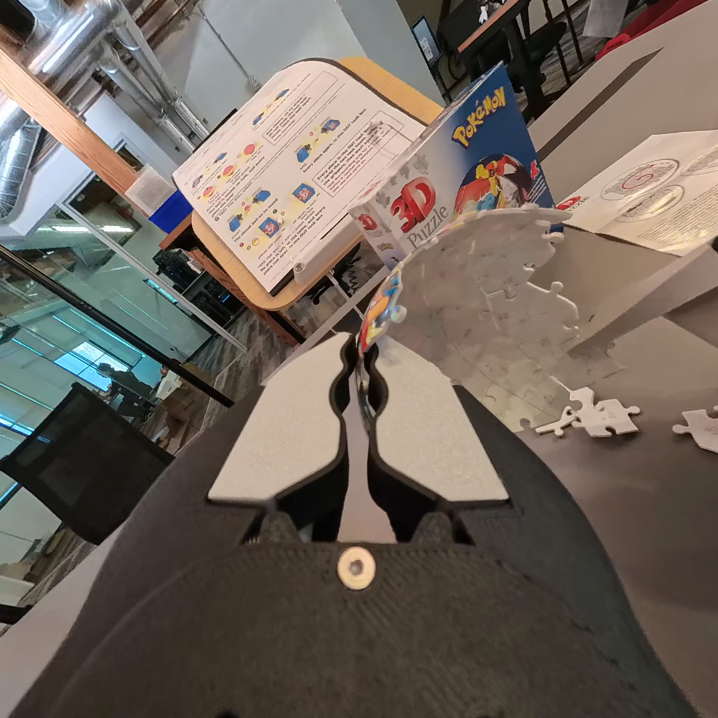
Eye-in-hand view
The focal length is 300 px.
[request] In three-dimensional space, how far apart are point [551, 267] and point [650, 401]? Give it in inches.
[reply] Approximately 7.8 in.
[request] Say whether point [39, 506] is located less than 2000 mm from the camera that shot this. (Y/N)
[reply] N.
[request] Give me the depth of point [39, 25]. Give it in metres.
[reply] Approximately 1.982 m.
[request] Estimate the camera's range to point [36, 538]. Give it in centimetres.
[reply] Approximately 366.6 cm.
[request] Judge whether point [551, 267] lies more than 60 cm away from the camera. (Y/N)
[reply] N.
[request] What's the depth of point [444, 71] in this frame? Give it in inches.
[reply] Approximately 134.1 in.
